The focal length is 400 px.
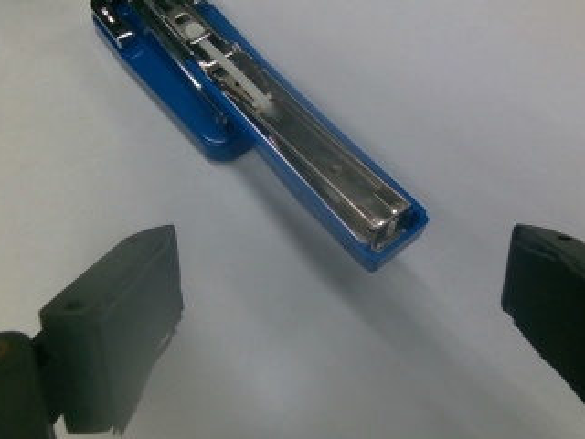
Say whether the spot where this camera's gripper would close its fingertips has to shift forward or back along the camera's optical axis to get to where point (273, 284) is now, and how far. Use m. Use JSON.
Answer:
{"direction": "forward", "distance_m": 0.036}

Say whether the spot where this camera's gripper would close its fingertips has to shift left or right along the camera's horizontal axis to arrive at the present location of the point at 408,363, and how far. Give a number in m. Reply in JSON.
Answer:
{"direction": "right", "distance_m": 0.026}

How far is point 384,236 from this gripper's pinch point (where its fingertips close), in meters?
0.015

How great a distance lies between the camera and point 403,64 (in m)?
0.191

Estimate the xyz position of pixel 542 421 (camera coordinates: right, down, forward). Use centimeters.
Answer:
(7.7, 6.3, 12.0)

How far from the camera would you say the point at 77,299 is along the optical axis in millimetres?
67

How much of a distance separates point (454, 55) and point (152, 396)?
196 millimetres

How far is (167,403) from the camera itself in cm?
13.3

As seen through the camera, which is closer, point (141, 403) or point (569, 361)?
point (569, 361)

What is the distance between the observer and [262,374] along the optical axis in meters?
0.134

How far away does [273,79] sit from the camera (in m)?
0.150

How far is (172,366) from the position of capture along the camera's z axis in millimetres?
138

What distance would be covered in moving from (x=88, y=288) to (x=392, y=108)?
0.150m

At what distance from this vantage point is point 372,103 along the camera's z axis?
0.182 m

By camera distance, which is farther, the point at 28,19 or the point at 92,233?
the point at 28,19

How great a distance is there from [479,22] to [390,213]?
0.487 feet

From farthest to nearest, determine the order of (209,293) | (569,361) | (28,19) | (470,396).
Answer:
(28,19) > (209,293) > (470,396) > (569,361)

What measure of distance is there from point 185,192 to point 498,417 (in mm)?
140

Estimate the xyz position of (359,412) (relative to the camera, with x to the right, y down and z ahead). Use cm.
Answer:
(2.1, 6.2, 12.6)

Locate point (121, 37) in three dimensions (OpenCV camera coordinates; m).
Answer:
(-0.083, -0.089, 0.196)

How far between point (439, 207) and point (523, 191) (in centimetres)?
3.5

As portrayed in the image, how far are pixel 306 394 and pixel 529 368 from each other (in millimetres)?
73

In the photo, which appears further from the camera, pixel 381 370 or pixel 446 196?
pixel 446 196

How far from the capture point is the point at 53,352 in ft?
0.210

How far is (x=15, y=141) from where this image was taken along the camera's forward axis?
19.1 cm

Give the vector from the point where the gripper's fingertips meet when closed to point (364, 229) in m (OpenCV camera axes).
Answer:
(0.009, -0.004, 0.002)

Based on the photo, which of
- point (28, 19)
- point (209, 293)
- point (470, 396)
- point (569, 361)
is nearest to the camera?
point (569, 361)
